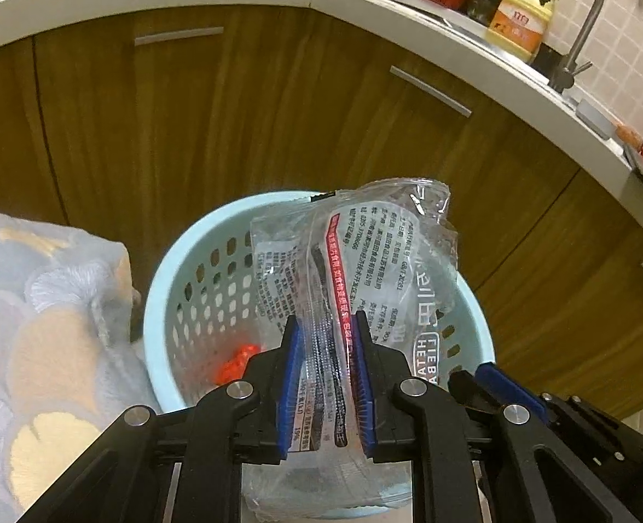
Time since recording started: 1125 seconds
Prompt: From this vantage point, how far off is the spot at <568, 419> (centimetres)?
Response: 13.3 centimeters

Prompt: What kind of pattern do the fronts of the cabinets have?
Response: The cabinet fronts have a brown wood-grain pattern.

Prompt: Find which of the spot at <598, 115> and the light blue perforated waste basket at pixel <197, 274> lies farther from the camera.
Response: the spot at <598, 115>

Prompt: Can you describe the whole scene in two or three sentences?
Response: A black gripper holds a crumpled clear plastic package with printed text over a light blue perforated basket. Behind it are curved wood-grain cabinets under a pale countertop, with a faucet and a bottle of yellow liquid near a tiled wall. A patterned, plastic-like covering is visible on the left.

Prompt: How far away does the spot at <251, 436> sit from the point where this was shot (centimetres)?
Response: 6.6 centimeters

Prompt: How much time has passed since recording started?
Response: 1125 seconds have passed since recording started.

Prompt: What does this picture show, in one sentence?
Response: A robotic-style gripper is holding a crumpled clear plastic wrapper above a light blue basket in a kitchen.

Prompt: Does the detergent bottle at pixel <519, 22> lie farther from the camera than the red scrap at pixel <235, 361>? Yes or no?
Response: yes

